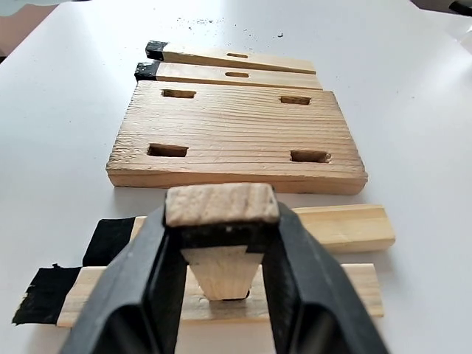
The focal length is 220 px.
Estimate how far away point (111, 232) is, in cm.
15.2
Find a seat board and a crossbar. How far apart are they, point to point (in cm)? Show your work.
Seat board: at (237, 141), depth ≈ 20.3 cm
Crossbar: at (220, 205), depth ≈ 6.9 cm
Gap in the image plane ≈ 5.0 cm
Depth gap = 20.3 - 6.9 = 13.4 cm
Distance = sqrt(gap in the image plane^2 + depth gap^2) = sqrt(5.0^2 + 13.4^2) = 14.3 cm
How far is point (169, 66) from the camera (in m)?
0.263
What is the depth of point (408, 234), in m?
0.187
